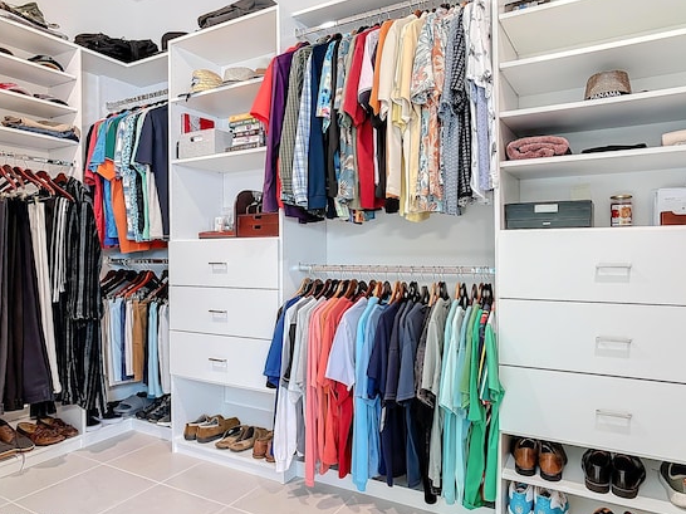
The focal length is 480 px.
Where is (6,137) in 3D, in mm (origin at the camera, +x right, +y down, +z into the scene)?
(-1829, -651, 2643)

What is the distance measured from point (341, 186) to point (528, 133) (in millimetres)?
841

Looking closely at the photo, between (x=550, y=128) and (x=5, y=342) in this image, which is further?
(x=5, y=342)

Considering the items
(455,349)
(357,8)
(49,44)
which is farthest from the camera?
(49,44)

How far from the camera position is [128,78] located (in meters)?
3.30

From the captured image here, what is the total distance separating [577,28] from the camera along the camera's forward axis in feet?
6.09

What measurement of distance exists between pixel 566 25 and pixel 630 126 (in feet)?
1.57

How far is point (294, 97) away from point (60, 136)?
1.49 metres

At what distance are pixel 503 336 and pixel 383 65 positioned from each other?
1.13m

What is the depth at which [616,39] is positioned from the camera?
76.3 inches

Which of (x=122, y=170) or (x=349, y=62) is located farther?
(x=122, y=170)

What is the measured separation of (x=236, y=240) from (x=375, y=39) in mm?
1149

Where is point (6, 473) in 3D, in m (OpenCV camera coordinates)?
(-1.67, 1.07, 2.44)

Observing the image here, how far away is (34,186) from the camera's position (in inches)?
108

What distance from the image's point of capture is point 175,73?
2.70 metres

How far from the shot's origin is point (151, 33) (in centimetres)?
340

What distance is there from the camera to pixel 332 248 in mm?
2643

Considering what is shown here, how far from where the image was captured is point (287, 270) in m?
2.35

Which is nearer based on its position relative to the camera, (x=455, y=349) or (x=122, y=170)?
(x=455, y=349)

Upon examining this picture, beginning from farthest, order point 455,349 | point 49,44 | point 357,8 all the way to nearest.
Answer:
1. point 49,44
2. point 357,8
3. point 455,349

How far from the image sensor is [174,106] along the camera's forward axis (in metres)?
2.72

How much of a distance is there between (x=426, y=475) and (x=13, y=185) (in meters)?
2.51

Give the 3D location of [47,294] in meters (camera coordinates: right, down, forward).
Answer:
(-1.51, 0.19, 2.49)
